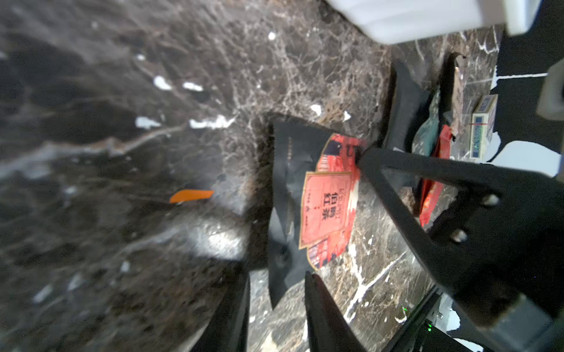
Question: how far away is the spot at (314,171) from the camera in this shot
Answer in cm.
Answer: 10.7

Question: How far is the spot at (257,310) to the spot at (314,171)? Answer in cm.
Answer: 7.7

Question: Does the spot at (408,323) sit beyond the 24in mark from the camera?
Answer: No

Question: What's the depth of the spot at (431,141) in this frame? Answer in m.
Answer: 0.204

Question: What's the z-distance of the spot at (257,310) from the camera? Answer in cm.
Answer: 10.6

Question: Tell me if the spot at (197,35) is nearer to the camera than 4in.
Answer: Yes

